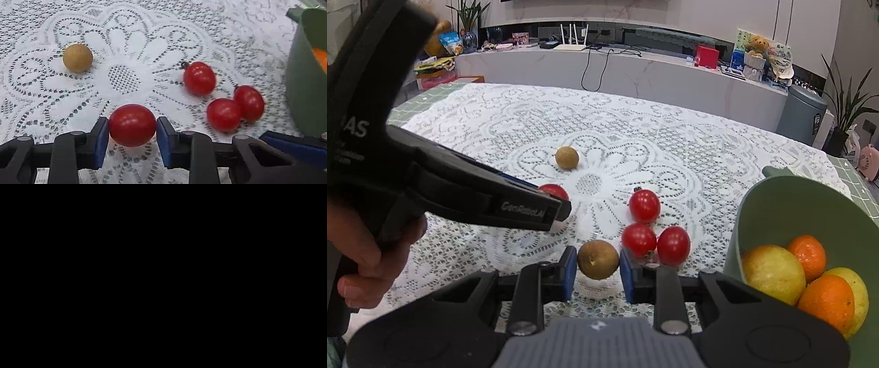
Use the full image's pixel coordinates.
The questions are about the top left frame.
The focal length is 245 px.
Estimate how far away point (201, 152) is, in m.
0.085
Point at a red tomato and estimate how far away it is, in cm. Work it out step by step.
Location: (132, 124)
Edges: (132, 104), (132, 147)
Size in pixels = 147 − 104 = 43 px
Real size ≈ 2.7 cm
Depth = focal length × real size ÷ size in pixels = 245 × 2.7 ÷ 43 = 15.4 cm
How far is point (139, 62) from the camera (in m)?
0.247
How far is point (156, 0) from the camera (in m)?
0.336
